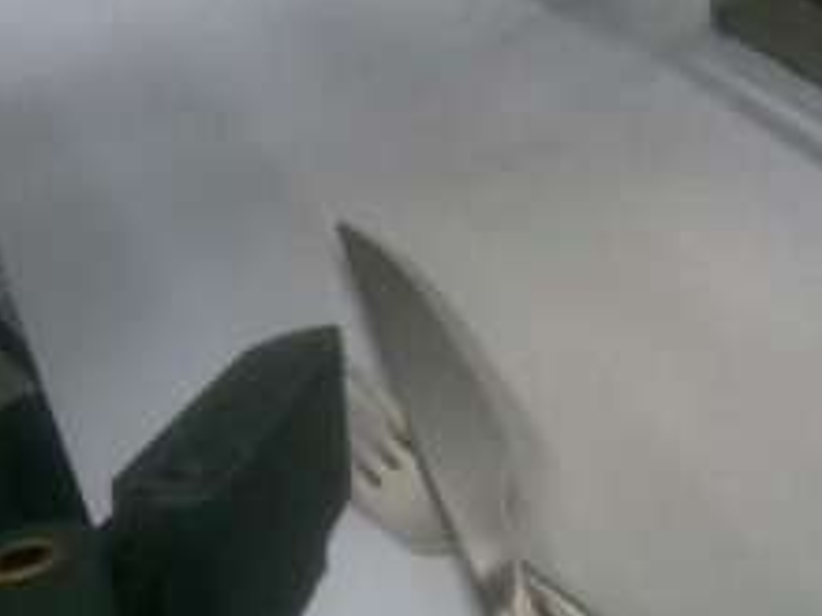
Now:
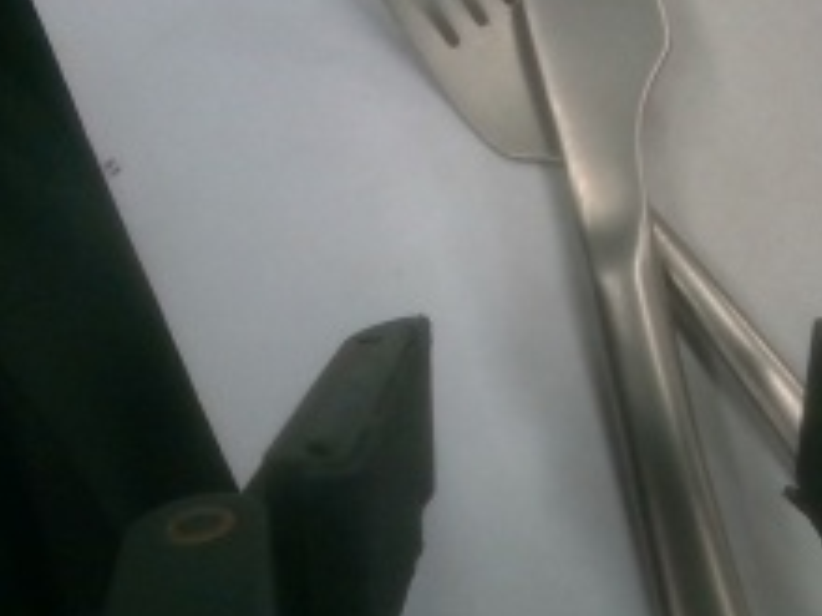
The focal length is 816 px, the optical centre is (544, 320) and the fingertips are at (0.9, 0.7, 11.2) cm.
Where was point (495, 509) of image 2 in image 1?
out of view
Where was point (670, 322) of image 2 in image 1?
out of view
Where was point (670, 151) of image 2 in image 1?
[535, 524]
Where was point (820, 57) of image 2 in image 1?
[625, 441]
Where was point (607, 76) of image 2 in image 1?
[480, 481]
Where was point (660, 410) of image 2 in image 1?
out of view
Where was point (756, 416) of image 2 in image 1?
out of view
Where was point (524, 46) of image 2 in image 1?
[426, 476]
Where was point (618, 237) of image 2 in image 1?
[501, 585]
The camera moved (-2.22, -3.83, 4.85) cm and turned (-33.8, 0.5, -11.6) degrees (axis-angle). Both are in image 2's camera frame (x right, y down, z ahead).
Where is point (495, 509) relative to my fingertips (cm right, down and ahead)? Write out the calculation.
In image 1: out of view, so can't triangulate
Depth ≈ 13.1 cm
Right of the camera = (x − centre x) × depth ÷ focal length = (495 − 544) × 13.1 ÷ 816 = -0.8 cm
Down from the camera = (y − centre y) × depth ÷ focal length = (509 − 320) × 13.1 ÷ 816 = 3.0 cm
Offset = (right, down, depth) − fingertips = (-0.8, 3.0, 13.1) − (0.9, 0.7, 11.2) = (-1.7, 2.3, 1.9) cm
Would closing now pinch that exact spot? no
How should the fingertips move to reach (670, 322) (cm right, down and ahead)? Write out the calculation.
In image 1: out of view, so can't triangulate
Depth ≈ 12.9 cm
Right of the camera = (x − centre x) × depth ÷ focal length = (670 − 544) × 12.9 ÷ 816 = 2.0 cm
Down from the camera = (y − centre y) × depth ÷ focal length = (322 − 320) × 12.9 ÷ 816 = 0.0 cm
Offset = (right, down, depth) − fingertips = (2.0, 0.0, 12.9) − (0.9, 0.7, 11.2) = (1.1, -0.7, 1.7) cm
Would closing now pinch that exact spot? no
